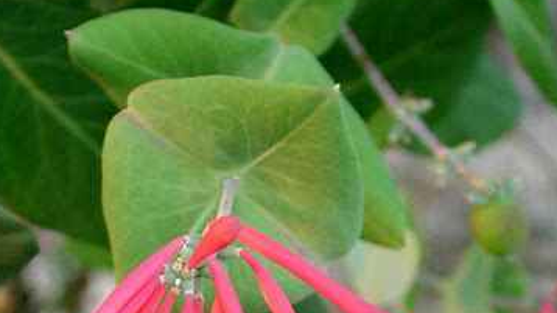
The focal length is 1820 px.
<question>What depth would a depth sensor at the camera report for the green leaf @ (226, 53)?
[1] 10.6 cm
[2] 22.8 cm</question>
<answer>[2] 22.8 cm</answer>
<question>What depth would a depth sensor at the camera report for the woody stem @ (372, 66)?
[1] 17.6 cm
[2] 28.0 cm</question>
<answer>[2] 28.0 cm</answer>
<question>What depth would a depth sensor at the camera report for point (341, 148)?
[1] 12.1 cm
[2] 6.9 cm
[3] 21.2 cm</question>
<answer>[3] 21.2 cm</answer>
